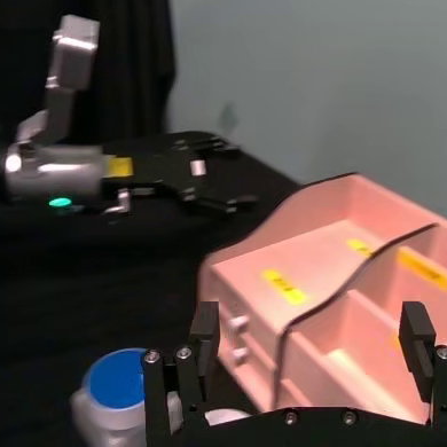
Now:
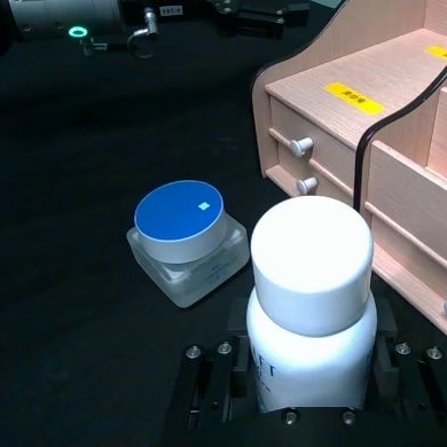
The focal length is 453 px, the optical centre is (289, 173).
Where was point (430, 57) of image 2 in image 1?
[348, 250]
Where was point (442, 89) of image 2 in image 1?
[349, 293]
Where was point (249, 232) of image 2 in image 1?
hidden
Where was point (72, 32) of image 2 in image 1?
[56, 202]
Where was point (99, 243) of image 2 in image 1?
[41, 397]
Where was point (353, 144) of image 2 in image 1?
[276, 331]
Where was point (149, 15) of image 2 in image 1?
[124, 195]
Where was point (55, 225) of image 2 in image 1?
[1, 375]
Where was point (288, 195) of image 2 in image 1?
[223, 360]
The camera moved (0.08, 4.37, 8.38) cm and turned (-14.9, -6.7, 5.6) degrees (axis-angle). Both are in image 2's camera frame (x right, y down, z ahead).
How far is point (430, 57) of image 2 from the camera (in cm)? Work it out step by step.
Match in image 1: (348, 250)
Lens distortion: small
Corrected for the turn = (348, 250) rotated by (14.9, 6.7, -5.6) degrees = (404, 123)
Disparity in y = 123 - 57 = 66 px
Pixels from centre = 123 - 173 = -50 px
Depth = (focal length * move down - pixels from centre * move ahead) / disparity = (453 * 4.37 - (-50) * 8.38) / 66 = (1979.61 - (-419)) / 66 = 2398.61 / 66 = 36.3 cm
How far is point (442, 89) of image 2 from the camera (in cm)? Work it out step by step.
Match in image 1: (349, 293)
Lens distortion: small
Corrected for the turn = (349, 293) rotated by (14.9, 6.7, -5.6) degrees = (407, 165)
Disparity in y = 165 - 89 = 76 px
Pixels from centre = 165 - 173 = -8 px
Depth = (focal length * move down - pixels from centre * move ahead) / disparity = (453 * 4.37 - (-8) * 8.38) / 76 = (1979.61 - (-67.04)) / 76 = 2046.65 / 76 = 26.9 cm
